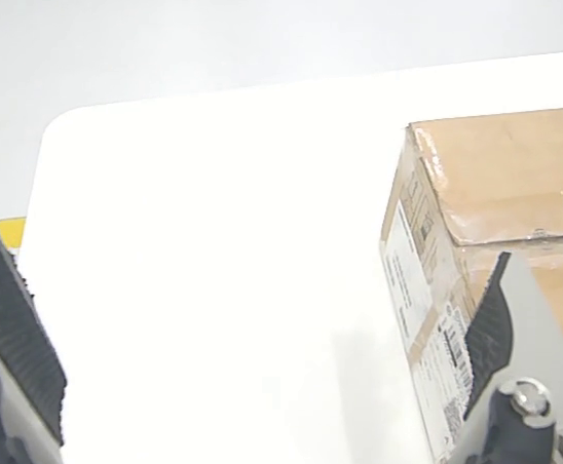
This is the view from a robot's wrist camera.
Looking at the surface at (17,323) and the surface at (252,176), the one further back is the surface at (252,176).
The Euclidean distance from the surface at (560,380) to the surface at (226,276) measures 41.3 cm.
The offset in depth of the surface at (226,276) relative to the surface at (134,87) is -110.3 cm.
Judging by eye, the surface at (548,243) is 32.2 cm from the camera.
